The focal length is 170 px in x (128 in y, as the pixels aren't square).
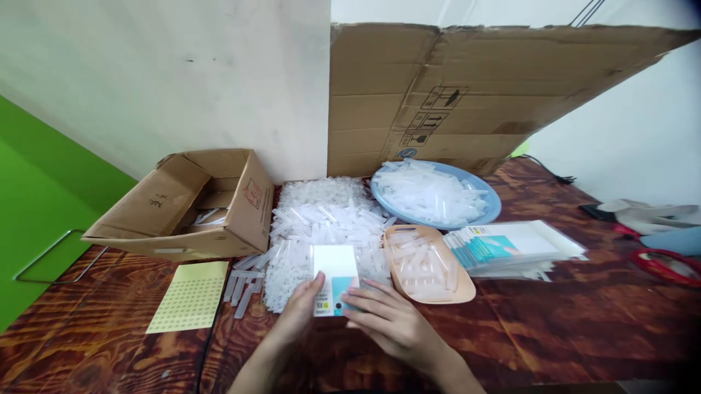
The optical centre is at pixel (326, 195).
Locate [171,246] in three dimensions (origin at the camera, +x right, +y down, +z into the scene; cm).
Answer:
(-25.0, 10.9, 27.5)

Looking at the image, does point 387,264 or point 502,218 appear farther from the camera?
point 502,218

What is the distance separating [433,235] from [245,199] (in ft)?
1.611

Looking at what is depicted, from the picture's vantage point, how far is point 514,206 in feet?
1.917

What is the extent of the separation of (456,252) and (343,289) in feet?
0.919

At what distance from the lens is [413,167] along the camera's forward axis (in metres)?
0.554

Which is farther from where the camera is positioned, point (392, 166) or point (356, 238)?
point (392, 166)

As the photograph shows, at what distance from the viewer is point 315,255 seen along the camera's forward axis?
1.127 ft

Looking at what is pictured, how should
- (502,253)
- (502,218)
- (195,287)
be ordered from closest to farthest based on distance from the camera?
1. (502,253)
2. (195,287)
3. (502,218)

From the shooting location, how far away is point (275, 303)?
350 mm

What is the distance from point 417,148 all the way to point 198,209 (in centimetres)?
75.9

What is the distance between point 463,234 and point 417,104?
1.385ft

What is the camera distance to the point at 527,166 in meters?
0.740

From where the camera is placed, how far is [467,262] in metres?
0.357

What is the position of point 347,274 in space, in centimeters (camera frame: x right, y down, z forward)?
(4.0, 19.1, 31.2)

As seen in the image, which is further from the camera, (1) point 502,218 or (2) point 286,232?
(1) point 502,218

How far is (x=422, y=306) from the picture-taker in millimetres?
371

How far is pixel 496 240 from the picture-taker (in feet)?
1.173

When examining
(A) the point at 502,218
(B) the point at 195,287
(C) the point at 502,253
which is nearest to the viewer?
(C) the point at 502,253

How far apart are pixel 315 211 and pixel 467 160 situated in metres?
0.587

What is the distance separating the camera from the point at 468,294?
34.1 centimetres

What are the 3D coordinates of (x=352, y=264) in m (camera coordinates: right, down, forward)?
(0.051, 0.176, 0.327)

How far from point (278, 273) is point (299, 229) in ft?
0.462
